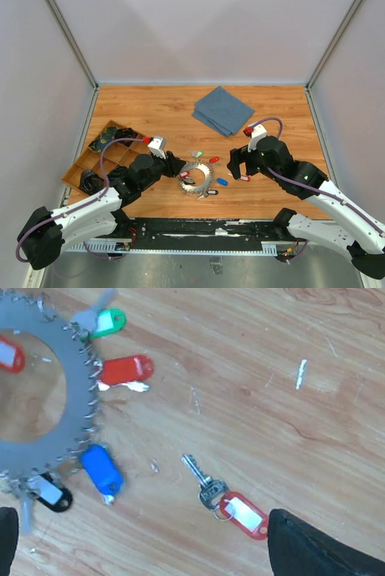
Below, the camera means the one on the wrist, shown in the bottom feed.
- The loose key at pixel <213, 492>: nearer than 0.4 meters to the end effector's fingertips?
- yep
